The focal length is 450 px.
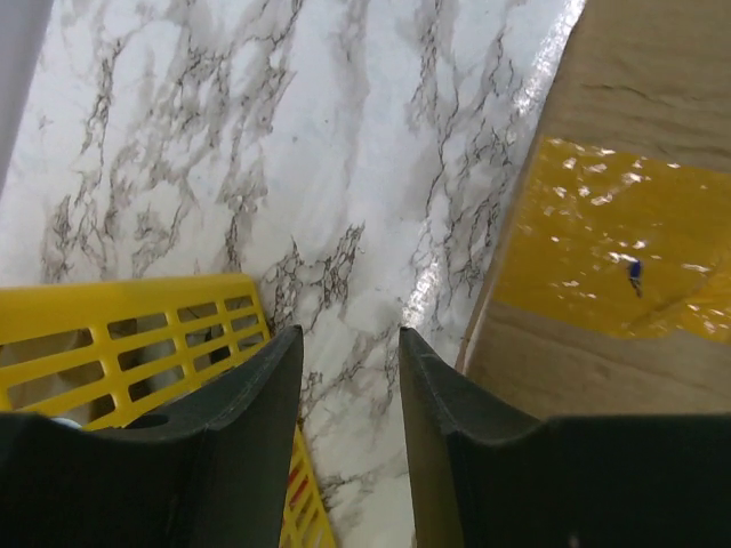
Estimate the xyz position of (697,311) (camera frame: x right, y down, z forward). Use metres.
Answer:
(0.083, 0.008, 0.112)

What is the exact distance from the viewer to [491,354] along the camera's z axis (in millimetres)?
133

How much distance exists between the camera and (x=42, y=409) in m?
0.162

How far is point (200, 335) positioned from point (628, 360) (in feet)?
0.755

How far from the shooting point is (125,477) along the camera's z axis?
4.7 cm

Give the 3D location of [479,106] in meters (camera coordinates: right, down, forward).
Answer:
(0.072, -0.113, 0.292)

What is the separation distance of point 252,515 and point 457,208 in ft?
0.835

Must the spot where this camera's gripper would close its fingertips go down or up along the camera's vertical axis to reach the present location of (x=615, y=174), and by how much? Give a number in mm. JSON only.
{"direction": "up", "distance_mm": 46}

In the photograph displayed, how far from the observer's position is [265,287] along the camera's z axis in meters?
0.358

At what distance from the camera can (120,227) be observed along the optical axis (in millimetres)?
391

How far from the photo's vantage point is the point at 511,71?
0.283m

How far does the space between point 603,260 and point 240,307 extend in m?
0.256

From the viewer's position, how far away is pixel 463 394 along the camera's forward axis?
0.088 meters

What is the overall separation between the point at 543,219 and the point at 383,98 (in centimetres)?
21.7

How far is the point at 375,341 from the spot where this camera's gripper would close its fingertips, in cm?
19.2

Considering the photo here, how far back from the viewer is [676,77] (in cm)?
11.1

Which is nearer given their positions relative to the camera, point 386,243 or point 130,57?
point 386,243

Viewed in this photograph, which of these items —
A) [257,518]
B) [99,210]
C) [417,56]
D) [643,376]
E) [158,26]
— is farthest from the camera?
[99,210]

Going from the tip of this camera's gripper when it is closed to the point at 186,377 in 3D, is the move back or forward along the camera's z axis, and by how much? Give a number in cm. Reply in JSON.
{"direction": "forward", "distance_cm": 9.5}

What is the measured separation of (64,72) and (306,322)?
0.303 meters

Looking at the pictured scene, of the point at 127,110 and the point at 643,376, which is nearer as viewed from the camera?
the point at 643,376

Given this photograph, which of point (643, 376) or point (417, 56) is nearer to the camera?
point (643, 376)

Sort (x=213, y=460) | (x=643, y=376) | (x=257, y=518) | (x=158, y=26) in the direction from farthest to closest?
(x=158, y=26) → (x=643, y=376) → (x=257, y=518) → (x=213, y=460)

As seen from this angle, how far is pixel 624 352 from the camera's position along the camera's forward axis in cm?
11.9

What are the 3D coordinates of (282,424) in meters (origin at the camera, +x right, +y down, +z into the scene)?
(-0.022, 0.037, 0.113)

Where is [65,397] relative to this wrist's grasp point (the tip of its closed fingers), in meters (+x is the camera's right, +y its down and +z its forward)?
(-0.112, 0.027, 0.023)

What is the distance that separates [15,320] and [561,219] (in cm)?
18.8
